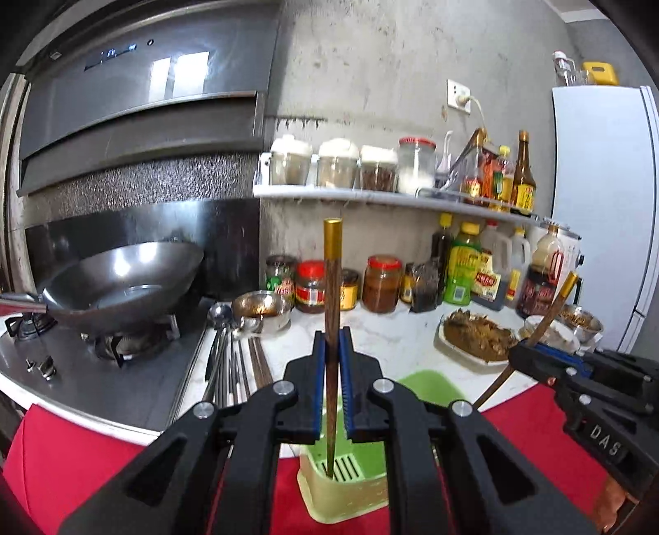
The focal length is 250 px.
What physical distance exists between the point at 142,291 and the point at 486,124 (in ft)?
3.436

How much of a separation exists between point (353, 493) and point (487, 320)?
0.554 m

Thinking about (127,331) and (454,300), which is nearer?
(127,331)

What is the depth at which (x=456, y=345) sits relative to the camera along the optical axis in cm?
44.9

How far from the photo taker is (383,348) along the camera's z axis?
0.489 m

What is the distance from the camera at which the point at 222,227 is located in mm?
558

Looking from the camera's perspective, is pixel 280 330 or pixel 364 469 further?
pixel 280 330

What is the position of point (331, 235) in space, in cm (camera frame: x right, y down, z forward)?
(0.1, -1.6, 9.5)

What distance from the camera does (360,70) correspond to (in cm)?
47.3

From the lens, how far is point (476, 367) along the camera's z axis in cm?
41.8

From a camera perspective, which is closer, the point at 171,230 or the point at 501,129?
the point at 171,230

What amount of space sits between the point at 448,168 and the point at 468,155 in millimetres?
85

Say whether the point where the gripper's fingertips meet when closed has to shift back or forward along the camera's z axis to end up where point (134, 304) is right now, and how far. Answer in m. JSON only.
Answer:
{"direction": "forward", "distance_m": 0.144}

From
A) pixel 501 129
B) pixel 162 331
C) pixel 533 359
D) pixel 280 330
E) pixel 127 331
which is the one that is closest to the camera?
pixel 533 359

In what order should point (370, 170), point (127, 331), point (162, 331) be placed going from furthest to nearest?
point (370, 170) > point (162, 331) > point (127, 331)

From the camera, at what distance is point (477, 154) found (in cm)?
52.2

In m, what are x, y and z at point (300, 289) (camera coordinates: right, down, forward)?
(-0.066, 0.029, 0.584)

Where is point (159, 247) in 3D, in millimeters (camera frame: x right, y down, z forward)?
(-399, -69, 499)

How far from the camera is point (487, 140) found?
553 millimetres

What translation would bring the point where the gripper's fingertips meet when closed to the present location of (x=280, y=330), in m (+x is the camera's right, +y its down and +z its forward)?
(-0.102, 0.078, 0.397)

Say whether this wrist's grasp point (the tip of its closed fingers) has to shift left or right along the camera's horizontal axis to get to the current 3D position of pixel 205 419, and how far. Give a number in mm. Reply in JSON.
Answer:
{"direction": "left", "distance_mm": 36}

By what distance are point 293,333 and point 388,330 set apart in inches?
8.23

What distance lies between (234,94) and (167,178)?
0.254 metres

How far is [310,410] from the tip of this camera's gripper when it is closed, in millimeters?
60

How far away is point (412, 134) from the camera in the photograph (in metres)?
0.558

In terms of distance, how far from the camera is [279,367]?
16.33 inches

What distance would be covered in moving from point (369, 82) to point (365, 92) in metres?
0.034
